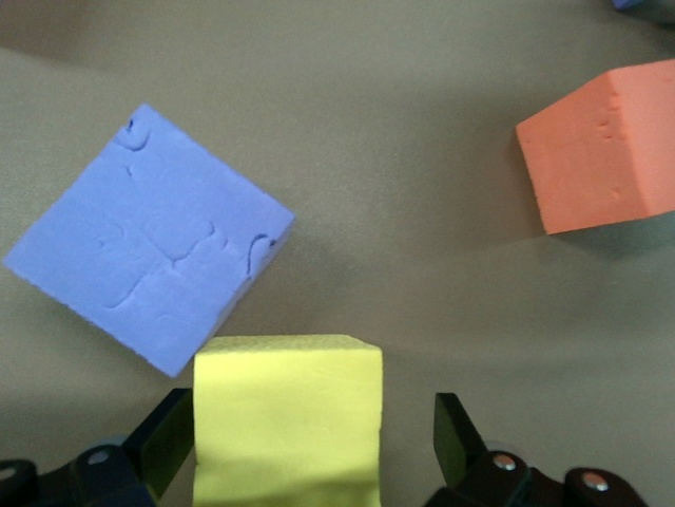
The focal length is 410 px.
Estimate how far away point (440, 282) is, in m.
0.203
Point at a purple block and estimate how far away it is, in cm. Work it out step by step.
Location: (148, 259)
Opposite edges: (91, 322), (214, 156)
Apparent size = sqrt((214 - 91)^2 + (322 - 156)^2) = 207 px
True size ≈ 6.0 cm
Depth = focal length * true size / apparent size = 410 * 6.0 / 207 = 11.9 cm
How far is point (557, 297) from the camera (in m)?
0.216
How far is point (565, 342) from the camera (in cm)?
21.4
